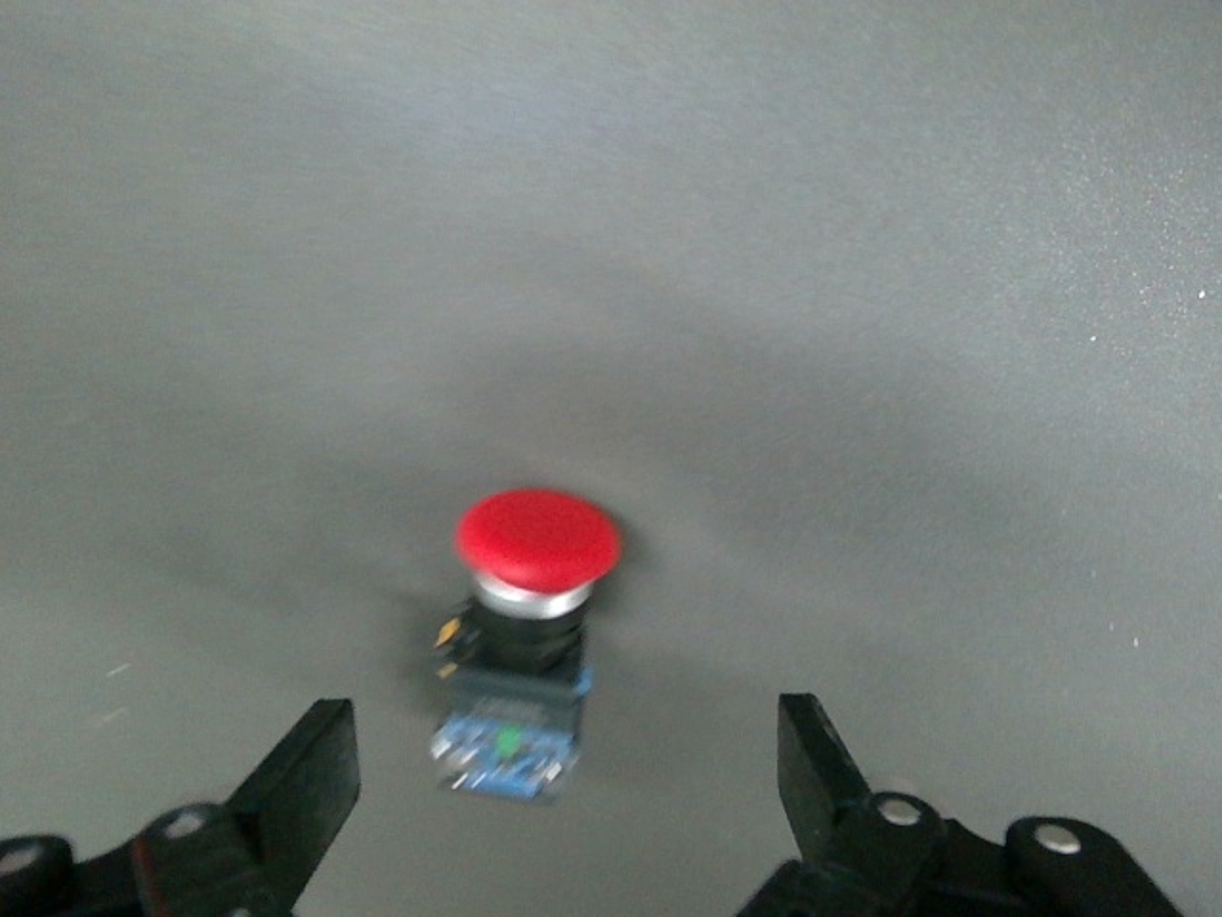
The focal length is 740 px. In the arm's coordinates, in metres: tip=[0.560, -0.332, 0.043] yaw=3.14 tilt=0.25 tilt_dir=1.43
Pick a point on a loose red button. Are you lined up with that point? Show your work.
Loose red button: pixel (529, 633)
Spot straight below the gripper: (579, 676)
Error right in the picture ~ -0.012 m
Error up in the picture ~ 0.015 m
Picture right, in the arm's axes = (cos(yaw), sin(yaw)) = (cos(3.14), sin(3.14)) = (-1.000, 0.002)
Picture up, in the arm's axes = (-sin(yaw), cos(yaw)) = (-0.002, -1.000)
Move = error right * picture right + error up * picture up = -0.012 * (-1.000, 0.002) + 0.015 * (-0.002, -1.000) = (0.012, -0.015) m
Goal = tip + move = (0.560, -0.332) + (0.012, -0.015) = (0.572, -0.347) m
Length of the move = sqrt(0.012**2 + (-0.015)**2) = 0.019 m
Lined up (within 0.02 m)? 0.019 < 0.02, so yes
